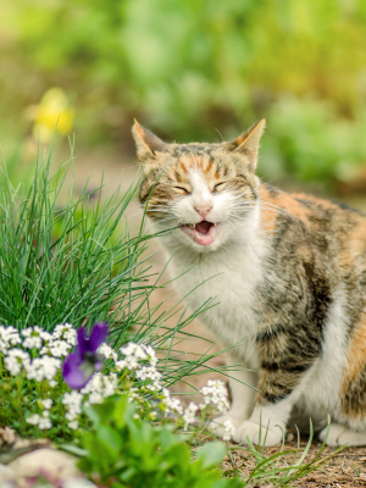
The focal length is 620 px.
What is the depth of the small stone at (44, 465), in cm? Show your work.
Edge pixels: (7, 465), (78, 468)
Actual size: about 20.3 cm
Size in the image = sqrt((78 - 7)^2 + (468 - 465)^2) = 71 px
Distance = focal length * actual size / size in the image = 620 * 20.3 / 71 = 177.3 cm
